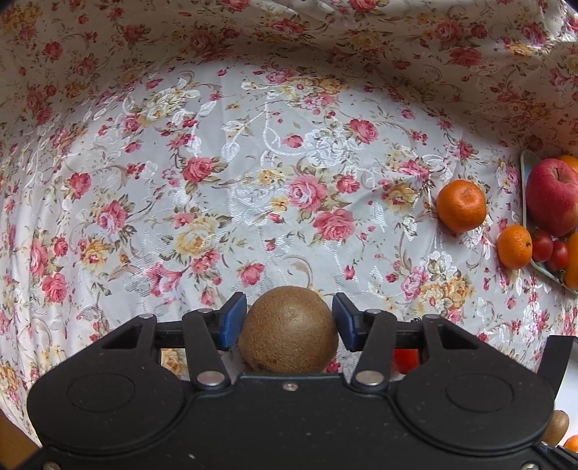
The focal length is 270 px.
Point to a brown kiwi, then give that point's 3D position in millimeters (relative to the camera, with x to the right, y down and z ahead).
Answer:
(289,331), at (-1, 43, 116)

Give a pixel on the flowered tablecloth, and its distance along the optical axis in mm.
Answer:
(217, 163), 190 mm

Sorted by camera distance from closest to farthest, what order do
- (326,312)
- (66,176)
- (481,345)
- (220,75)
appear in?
(481,345) → (326,312) → (66,176) → (220,75)

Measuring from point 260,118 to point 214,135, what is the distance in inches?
1.55

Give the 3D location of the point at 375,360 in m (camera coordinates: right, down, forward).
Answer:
(0.023, 0.034, 0.065)

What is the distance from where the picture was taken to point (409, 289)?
180mm

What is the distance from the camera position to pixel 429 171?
0.202 m

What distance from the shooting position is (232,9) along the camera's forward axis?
0.166 metres

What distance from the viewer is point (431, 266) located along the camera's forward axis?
0.186m

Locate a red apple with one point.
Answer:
(553, 197)

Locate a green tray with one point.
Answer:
(526, 181)

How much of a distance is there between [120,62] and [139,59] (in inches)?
1.01

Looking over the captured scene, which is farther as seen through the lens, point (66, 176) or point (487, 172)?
point (487, 172)

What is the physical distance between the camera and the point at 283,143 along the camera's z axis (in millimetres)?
198

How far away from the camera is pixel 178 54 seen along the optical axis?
217 millimetres

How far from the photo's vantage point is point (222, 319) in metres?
0.108

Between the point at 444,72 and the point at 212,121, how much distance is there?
22.1 centimetres

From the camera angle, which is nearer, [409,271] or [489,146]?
[409,271]

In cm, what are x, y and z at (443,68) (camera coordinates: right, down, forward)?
(14.3, -15.7, 18.8)

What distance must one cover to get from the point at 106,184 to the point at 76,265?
70 mm

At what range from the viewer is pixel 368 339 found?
0.257 feet
